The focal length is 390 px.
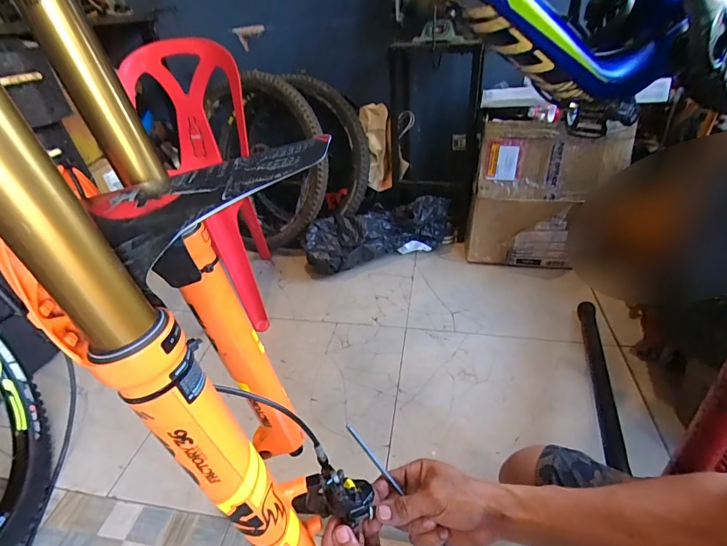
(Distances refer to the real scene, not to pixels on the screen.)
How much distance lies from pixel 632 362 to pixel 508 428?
1.364 ft

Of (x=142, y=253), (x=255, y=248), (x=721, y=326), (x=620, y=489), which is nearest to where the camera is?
(x=142, y=253)

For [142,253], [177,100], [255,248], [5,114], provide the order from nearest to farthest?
[5,114]
[142,253]
[177,100]
[255,248]

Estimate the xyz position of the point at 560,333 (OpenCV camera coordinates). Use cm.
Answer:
(59.1, 18.0, 115.7)

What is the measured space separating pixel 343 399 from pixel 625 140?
3.582 feet

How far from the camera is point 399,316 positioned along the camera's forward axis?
1.26 meters

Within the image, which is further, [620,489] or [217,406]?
[620,489]

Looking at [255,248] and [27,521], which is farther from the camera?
[255,248]

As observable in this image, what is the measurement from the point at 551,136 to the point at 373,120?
69.4cm

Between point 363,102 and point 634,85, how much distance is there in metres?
1.26

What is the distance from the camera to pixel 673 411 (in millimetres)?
895

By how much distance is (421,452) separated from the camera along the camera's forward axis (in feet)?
2.91

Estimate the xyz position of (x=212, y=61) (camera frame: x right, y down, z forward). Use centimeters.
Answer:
(-45.7, -64.0, 116.7)

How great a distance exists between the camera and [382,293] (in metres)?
1.38

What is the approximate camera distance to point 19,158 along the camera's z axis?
0.17 metres

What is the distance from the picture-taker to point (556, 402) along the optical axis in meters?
0.95

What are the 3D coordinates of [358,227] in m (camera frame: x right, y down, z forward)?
(-0.020, -0.170, 1.438)

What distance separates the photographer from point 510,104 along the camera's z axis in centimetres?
128.8

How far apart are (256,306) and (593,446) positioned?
98.0 cm

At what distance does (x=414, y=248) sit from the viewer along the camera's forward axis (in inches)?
59.86

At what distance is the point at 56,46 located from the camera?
0.852 feet

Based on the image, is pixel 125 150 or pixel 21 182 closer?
pixel 21 182

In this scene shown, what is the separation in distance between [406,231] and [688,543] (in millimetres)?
1197
